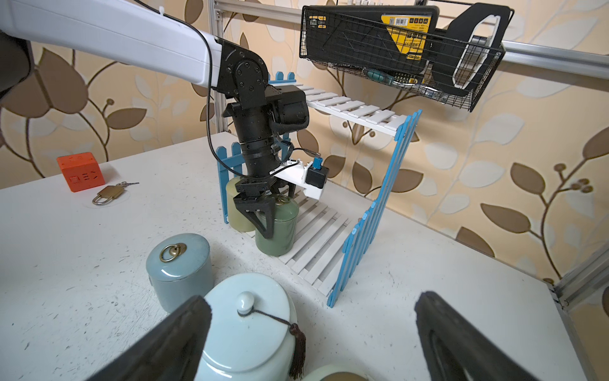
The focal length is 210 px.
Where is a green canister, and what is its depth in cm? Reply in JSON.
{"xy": [276, 246], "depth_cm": 42.3}
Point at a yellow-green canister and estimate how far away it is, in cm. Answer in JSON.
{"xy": [242, 224], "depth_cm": 43.2}
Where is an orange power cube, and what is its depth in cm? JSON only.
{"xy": [79, 165], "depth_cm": 49.0}
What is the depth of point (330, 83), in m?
0.638
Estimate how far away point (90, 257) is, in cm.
38.2
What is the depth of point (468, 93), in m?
0.401
